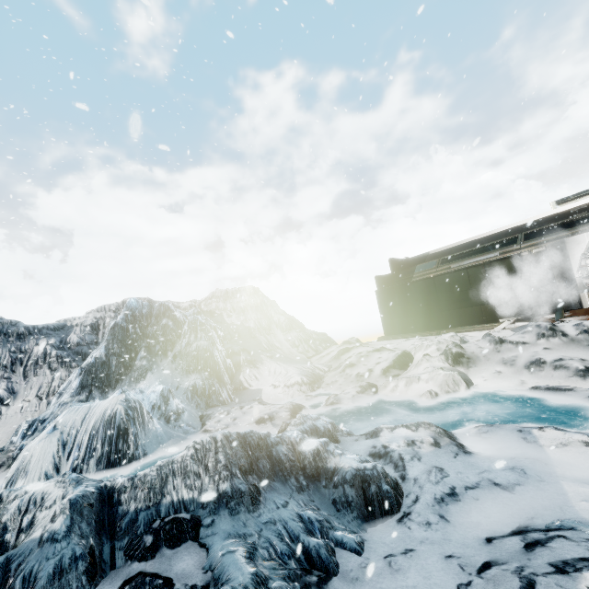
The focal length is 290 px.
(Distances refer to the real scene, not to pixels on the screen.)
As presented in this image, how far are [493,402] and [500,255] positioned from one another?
8.23m

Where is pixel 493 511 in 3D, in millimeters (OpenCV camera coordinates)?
(2157, 2346, 3188)

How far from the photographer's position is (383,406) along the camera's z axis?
26.7 ft

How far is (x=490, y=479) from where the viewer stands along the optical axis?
364cm

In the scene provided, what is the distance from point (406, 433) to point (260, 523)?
2.96 m

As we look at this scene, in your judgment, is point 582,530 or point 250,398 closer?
point 582,530

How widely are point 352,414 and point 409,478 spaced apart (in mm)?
4044

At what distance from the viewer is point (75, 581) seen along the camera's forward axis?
233 cm

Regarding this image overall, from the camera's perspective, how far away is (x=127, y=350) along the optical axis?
12266 mm

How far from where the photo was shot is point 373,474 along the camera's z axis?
361cm

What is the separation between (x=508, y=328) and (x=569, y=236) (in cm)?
403

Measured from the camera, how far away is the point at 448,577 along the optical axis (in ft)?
7.74

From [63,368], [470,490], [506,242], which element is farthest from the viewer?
[506,242]

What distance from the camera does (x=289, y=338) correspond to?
1638cm

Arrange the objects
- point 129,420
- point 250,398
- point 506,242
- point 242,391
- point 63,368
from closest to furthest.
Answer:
point 129,420
point 250,398
point 242,391
point 63,368
point 506,242

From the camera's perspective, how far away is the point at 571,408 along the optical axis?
581cm

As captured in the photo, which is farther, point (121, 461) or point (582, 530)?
point (121, 461)

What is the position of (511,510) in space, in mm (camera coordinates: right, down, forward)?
(2320, 2310, 3152)

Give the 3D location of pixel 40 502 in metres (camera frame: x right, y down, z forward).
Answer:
(-2.58, 2.12, 2.99)

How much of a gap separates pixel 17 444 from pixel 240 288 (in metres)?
12.4

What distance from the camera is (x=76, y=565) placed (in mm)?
2395

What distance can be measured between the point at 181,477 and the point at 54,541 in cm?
108

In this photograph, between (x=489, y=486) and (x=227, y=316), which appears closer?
(x=489, y=486)
